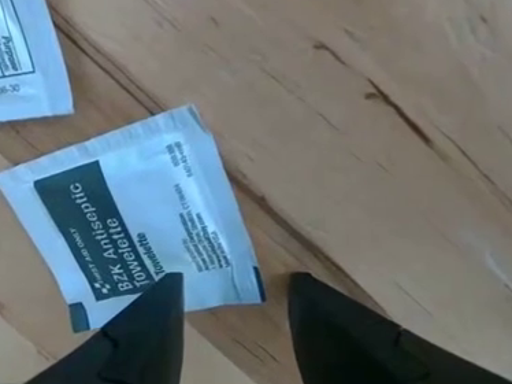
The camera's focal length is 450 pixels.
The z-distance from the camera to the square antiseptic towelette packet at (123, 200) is 11 cm.
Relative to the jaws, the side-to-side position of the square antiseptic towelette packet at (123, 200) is 3 cm left.
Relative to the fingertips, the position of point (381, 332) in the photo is lower.
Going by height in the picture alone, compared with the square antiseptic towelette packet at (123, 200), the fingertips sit lower.
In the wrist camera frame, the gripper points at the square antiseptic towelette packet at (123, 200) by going up.
